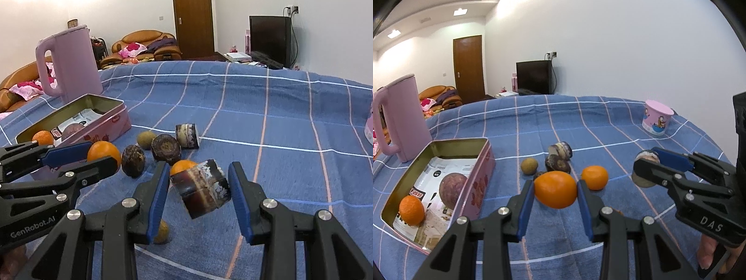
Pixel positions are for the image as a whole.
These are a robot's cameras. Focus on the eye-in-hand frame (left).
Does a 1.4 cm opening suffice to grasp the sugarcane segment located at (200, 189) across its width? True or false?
false
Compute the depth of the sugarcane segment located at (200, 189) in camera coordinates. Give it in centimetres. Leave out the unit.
10.6
